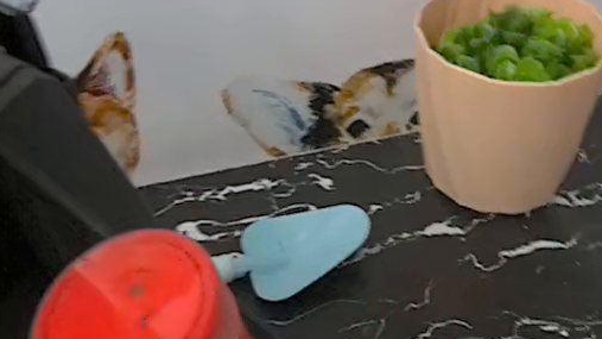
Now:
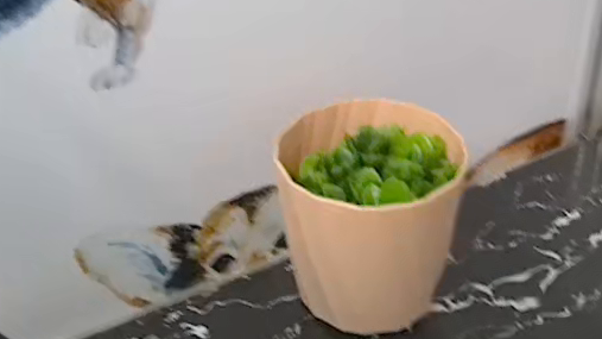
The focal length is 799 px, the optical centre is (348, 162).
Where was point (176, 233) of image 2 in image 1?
[316, 91]
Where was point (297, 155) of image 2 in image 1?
[439, 25]
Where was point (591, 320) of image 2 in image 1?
out of view
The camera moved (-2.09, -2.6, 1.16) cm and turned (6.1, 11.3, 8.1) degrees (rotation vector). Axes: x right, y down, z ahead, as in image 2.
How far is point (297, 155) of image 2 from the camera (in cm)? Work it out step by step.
Same point in image 1: (439, 25)
Lens distortion: small, but non-square pixels can throw off triangulation
Depth by eye ≈ 58.2 cm
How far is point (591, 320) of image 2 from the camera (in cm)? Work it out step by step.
Same point in image 1: out of view, so can't triangulate
Depth by eye ≈ 58.9 cm
